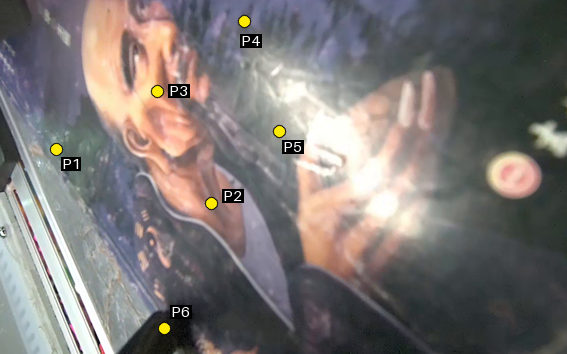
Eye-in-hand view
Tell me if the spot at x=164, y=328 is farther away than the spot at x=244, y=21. yes
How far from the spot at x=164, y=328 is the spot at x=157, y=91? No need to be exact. about 2 inches
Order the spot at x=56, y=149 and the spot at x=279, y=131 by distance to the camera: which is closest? the spot at x=279, y=131
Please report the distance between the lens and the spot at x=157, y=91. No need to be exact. about 3 inches
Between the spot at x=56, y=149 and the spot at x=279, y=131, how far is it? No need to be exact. about 4 inches
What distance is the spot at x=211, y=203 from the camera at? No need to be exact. about 3 inches
